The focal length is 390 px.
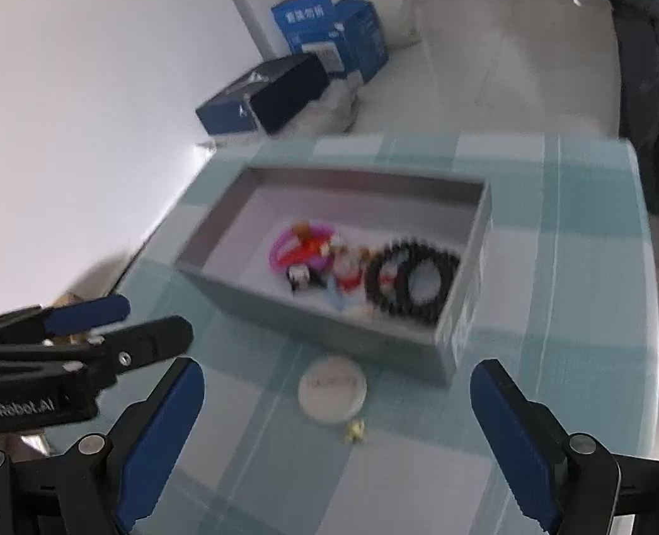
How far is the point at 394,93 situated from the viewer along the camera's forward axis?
1.220 metres

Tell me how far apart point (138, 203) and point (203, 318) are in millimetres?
892

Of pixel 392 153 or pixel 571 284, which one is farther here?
pixel 392 153

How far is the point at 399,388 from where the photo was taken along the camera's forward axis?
0.207 m

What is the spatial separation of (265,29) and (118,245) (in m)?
0.929

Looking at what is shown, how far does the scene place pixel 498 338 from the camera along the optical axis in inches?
7.90

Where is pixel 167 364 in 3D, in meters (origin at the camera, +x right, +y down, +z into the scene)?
(-0.125, 0.075, 0.276)

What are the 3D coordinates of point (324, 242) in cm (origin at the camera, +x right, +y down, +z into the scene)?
(-0.3, -1.7, 26.7)

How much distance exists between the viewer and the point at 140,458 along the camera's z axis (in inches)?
2.72

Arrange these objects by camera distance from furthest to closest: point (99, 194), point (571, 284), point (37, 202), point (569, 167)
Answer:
point (99, 194) → point (37, 202) → point (569, 167) → point (571, 284)

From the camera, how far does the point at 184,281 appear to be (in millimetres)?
327

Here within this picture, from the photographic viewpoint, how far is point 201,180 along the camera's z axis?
1.376 ft

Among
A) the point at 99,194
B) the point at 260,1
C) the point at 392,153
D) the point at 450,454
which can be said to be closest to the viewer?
the point at 450,454

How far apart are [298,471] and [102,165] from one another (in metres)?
1.007

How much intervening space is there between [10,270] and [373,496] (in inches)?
39.71

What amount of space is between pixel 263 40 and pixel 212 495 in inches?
56.69

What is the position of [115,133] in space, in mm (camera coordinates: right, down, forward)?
(-593, -364, 910)

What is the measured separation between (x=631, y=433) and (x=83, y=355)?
246 millimetres

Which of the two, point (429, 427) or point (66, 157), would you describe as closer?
point (429, 427)

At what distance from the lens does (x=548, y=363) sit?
0.179 metres

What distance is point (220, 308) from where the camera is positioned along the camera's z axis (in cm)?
28.2

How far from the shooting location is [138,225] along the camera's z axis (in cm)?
104.1
